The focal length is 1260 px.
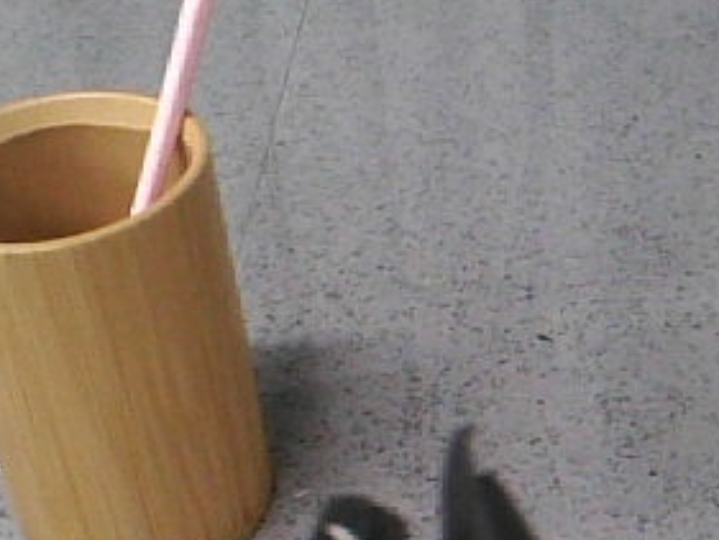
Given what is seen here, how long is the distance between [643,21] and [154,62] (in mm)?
258

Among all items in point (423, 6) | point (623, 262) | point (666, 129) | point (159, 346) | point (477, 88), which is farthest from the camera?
point (423, 6)

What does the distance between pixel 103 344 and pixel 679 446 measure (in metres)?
0.192

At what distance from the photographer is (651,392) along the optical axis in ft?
1.405

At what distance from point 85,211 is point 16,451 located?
0.075m

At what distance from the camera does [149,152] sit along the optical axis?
349mm

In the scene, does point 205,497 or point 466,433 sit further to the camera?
point 466,433

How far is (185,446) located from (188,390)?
19 millimetres

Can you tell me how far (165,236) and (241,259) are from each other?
0.199 m

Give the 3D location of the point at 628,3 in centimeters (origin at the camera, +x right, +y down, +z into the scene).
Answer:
(14.3, -14.2, 66.7)

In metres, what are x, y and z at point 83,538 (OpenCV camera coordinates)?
(-0.079, 0.077, 0.368)

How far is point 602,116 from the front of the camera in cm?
57.7

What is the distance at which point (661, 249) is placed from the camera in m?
0.492

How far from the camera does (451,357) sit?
455 millimetres

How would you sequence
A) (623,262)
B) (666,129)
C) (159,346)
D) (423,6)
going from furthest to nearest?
(423,6)
(666,129)
(623,262)
(159,346)

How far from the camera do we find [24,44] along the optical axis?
2.318ft

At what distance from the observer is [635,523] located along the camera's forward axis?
0.384 m

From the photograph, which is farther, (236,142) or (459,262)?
(236,142)

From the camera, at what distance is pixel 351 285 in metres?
0.497

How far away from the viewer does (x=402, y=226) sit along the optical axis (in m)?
0.525

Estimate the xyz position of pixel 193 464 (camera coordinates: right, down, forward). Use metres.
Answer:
(-0.047, 0.055, 0.361)

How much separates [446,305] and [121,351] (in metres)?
0.179

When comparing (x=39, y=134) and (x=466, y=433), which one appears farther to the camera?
(x=466, y=433)
